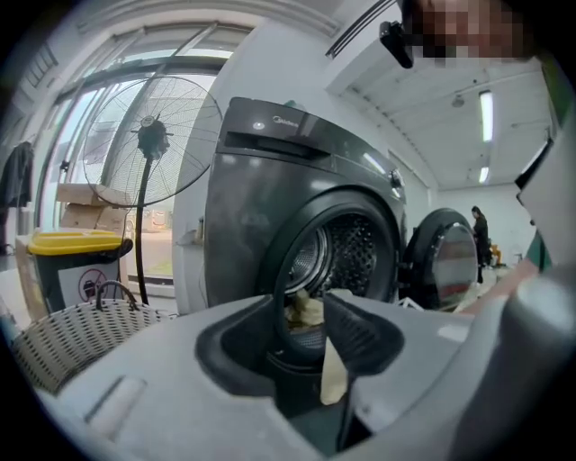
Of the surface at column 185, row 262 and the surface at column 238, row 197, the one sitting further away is the surface at column 185, row 262.
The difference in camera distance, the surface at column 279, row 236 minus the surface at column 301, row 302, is -8.2 inches.
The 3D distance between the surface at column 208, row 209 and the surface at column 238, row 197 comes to 1.8 inches.
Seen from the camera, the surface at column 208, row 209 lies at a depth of 6.6 inches.
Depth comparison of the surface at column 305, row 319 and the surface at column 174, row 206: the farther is the surface at column 174, row 206.
